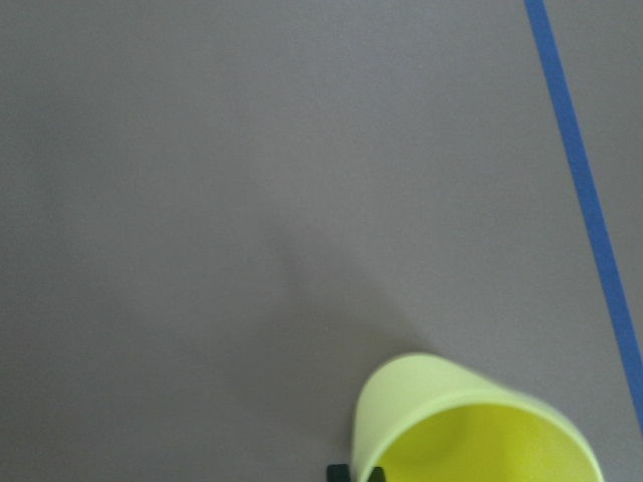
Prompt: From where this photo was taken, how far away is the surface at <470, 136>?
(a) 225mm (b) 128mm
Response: a

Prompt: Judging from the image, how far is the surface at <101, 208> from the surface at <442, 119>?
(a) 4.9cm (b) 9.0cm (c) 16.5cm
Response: c

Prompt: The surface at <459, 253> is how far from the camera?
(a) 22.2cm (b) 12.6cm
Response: a

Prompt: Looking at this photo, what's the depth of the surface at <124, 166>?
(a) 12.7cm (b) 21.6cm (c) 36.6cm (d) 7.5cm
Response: b

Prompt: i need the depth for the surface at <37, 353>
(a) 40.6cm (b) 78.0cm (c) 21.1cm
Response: c

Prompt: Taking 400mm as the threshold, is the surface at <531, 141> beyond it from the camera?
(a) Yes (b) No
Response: b

